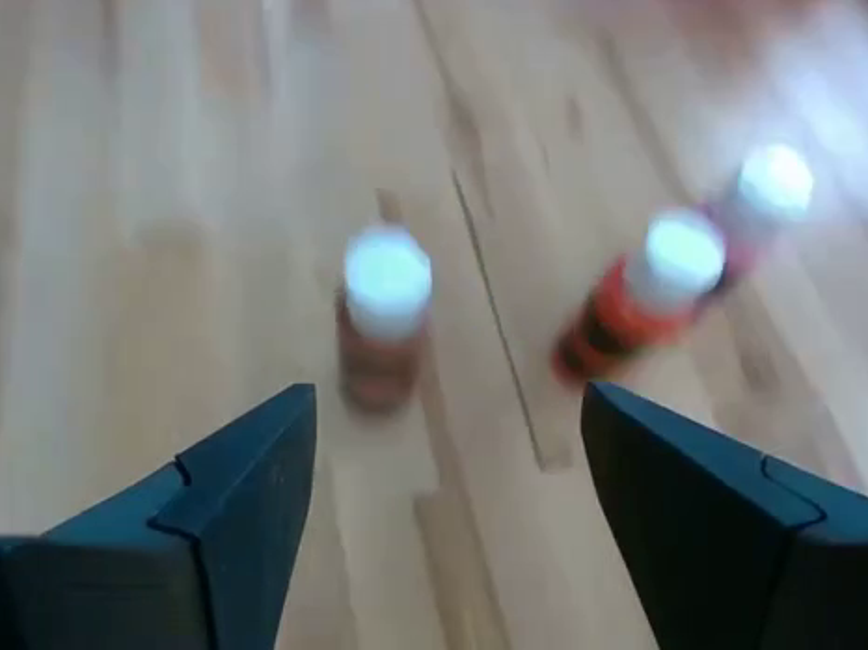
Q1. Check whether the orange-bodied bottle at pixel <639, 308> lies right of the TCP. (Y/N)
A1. Y.

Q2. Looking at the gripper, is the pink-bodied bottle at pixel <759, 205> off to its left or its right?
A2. right

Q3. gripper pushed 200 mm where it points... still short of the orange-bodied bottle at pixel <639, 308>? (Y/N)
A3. N.

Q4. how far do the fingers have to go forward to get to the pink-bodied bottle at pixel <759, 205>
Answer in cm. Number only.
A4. 11.6

